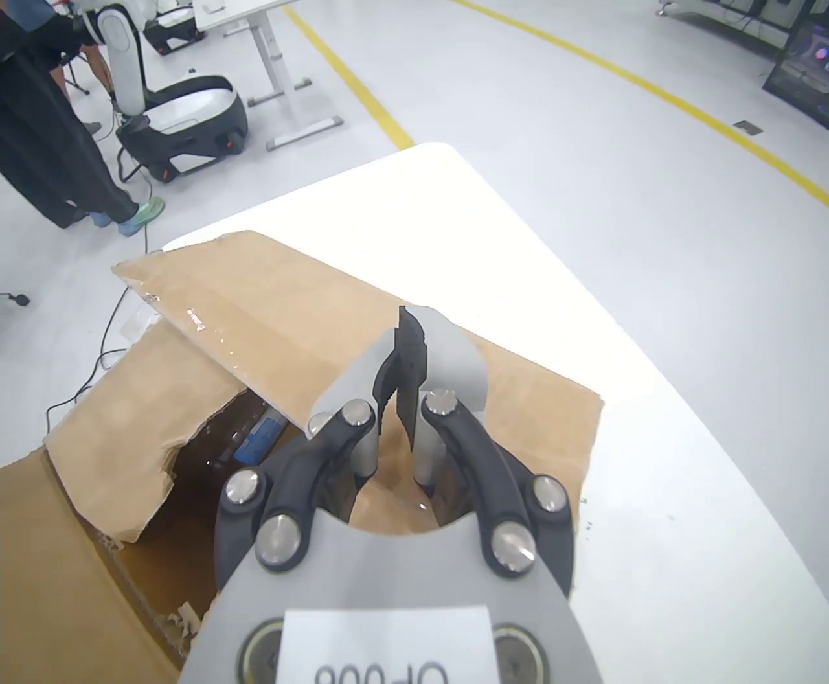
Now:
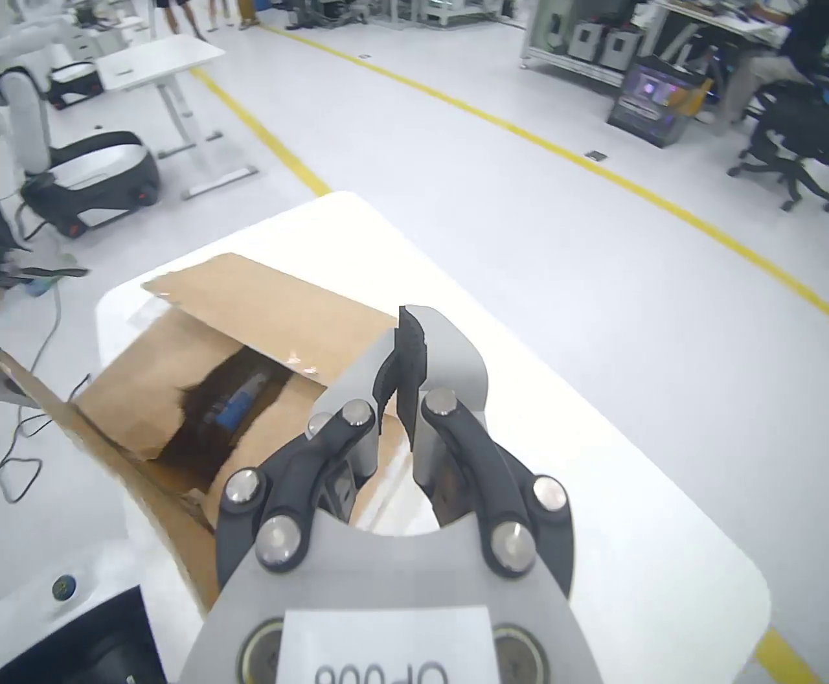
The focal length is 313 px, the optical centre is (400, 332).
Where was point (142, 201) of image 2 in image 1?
[229, 149]
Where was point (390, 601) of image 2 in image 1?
on the gripper
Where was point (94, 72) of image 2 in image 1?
[197, 17]
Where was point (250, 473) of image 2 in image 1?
on the gripper
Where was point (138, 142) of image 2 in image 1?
[229, 87]
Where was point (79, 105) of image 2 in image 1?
[182, 50]
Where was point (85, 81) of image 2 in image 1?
[187, 26]
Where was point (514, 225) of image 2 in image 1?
[632, 203]
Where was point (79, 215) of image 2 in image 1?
[171, 160]
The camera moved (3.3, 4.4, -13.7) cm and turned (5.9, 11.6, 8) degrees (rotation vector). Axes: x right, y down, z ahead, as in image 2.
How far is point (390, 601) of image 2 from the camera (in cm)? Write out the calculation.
Match in image 1: it moves with the camera, so can't triangulate
Estimated depth ≈ 5.0 cm
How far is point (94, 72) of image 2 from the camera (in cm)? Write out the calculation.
Match in image 1: (197, 17)
Lens distortion: too large to triangulate
Estimated depth ≈ 296.8 cm
